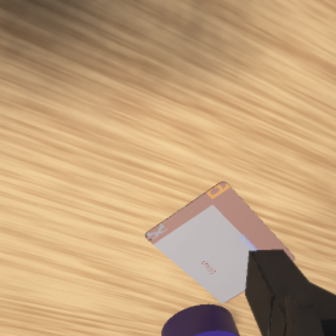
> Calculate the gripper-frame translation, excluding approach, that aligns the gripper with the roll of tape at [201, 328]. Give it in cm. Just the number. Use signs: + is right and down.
+6.4, +12.7
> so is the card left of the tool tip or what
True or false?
false
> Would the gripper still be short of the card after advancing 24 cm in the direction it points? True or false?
false
